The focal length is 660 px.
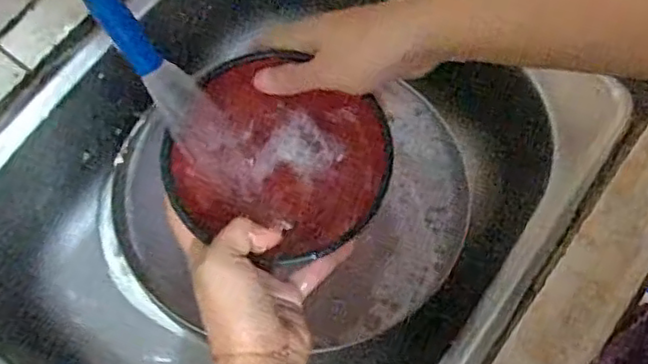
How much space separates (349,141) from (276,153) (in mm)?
51

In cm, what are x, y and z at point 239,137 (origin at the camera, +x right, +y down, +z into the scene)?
(-5.8, -3.0, 45.2)

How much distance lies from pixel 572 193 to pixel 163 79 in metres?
0.31

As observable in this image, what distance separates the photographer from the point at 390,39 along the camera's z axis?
38.9cm

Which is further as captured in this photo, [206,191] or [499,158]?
[499,158]

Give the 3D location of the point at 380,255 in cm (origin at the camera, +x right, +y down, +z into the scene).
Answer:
(4.6, 5.9, 53.2)

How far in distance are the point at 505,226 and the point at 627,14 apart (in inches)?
8.47

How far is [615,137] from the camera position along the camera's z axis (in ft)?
1.62

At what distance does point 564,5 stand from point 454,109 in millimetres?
186

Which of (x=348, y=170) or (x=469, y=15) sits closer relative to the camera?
(x=469, y=15)

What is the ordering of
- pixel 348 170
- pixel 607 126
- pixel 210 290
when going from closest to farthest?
pixel 210 290 → pixel 348 170 → pixel 607 126

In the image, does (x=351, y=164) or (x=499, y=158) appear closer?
(x=351, y=164)

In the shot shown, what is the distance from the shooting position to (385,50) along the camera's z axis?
1.291 ft

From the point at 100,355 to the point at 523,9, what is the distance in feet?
1.40

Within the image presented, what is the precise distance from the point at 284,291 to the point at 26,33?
0.952ft

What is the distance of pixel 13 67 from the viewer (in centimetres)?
50.1

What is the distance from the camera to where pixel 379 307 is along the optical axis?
515 millimetres

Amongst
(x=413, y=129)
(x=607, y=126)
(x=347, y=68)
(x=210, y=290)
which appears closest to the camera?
(x=210, y=290)

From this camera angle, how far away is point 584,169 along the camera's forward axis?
1.631ft

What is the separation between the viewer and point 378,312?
51.3 cm

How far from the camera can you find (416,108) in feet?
1.83

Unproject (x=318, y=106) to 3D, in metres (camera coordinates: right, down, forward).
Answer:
(-0.004, -0.052, 0.455)

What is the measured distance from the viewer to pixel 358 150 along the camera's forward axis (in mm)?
447
